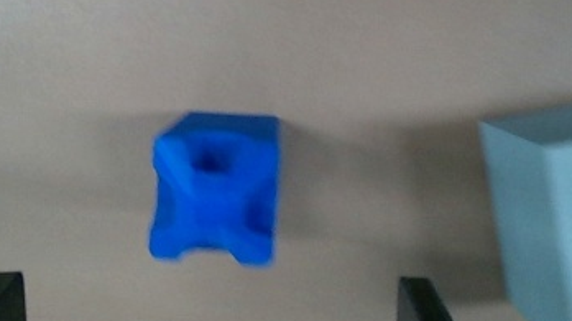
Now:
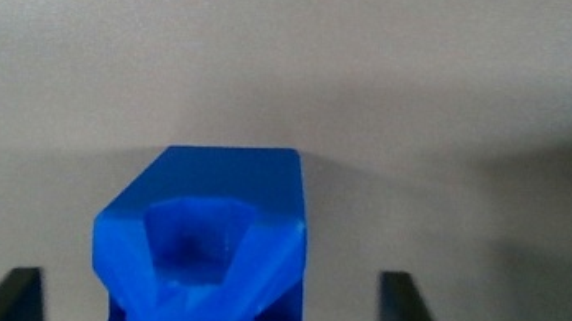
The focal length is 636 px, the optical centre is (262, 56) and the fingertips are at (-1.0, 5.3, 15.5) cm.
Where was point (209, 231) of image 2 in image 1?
[221, 153]
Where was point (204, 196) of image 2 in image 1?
[219, 130]
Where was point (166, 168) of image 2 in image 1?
[191, 120]
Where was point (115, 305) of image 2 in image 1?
[167, 186]
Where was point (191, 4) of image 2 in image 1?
[208, 14]
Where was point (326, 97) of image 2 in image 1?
[298, 81]
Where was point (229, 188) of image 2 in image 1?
[233, 129]
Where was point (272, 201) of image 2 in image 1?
[260, 135]
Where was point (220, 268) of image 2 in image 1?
[230, 169]
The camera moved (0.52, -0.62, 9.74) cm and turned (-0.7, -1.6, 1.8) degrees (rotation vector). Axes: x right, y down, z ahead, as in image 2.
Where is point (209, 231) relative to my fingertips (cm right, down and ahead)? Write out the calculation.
In image 1: (221, 153)
Lens distortion: small
Without the rotation = (221, 153) rotated by (0.7, 1.6, -1.8) degrees = (242, 146)
Parallax in y = 146 - 231 = -85 px
Pixels from centre = 146 - 56 = 90 px
Depth = (focal length · move down - pixels from centre · move ahead) / parallax = (636 · (-0.62) - 90 · 9.74) / (-85) = (-394.32 - 876.6) / (-85) = -1270.92 / (-85) = 15.0 cm
Right of the camera = (x - centre x) · depth / focal length = (209 - 262) · 15.0 / 636 = -1.2 cm
Down from the camera = (y - centre y) · depth / focal length = (231 - 56) · 15.0 / 636 = 4.1 cm
From the fingertips = (right, down, depth) - fingertips = (-1.2, 4.1, 15.0) - (-1.0, 5.3, 15.5) = (-0.2, -1.2, -0.5) cm
If I closed now, would that point be between the fingertips? maybe
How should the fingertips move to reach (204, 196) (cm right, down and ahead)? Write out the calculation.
In image 1: (219, 130)
Lens distortion: small
Without the rotation = (219, 130) rotated by (0.7, 1.6, -1.8) degrees = (239, 123)
Parallax in y = 123 - 196 = -73 px
Pixels from centre = 123 - 56 = 67 px
Depth = (focal length · move down - pixels from centre · move ahead) / parallax = (636 · (-0.62) - 67 · 9.74) / (-73) = (-394.32 - 652.58) / (-73) = -1046.9 / (-73) = 14.3 cm
Right of the camera = (x - centre x) · depth / focal length = (204 - 262) · 14.3 / 636 = -1.3 cm
Down from the camera = (y - centre y) · depth / focal length = (196 - 56) · 14.3 / 636 = 3.1 cm
From the fingertips = (right, down, depth) - fingertips = (-1.3, 3.1, 14.3) - (-1.0, 5.3, 15.5) = (-0.3, -2.2, -1.2) cm
If I closed now, would that point be between the fingertips? no
